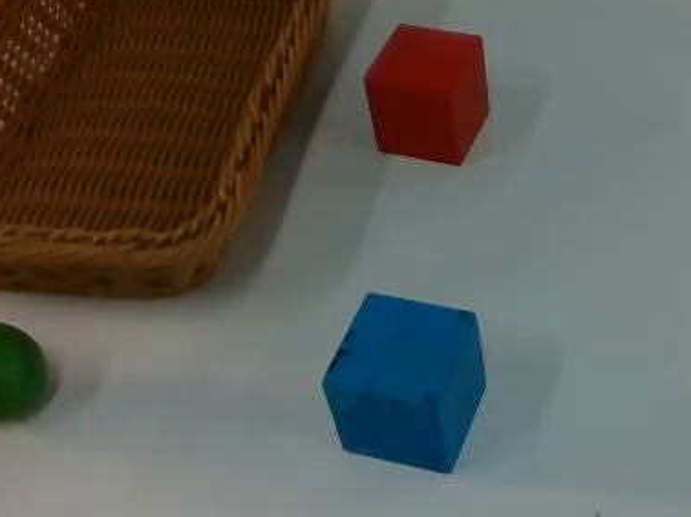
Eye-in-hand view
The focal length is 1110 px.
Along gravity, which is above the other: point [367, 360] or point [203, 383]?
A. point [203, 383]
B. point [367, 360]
B. point [367, 360]
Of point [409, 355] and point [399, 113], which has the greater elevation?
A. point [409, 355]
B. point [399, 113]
A. point [409, 355]
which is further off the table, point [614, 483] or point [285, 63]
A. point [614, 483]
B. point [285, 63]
B. point [285, 63]
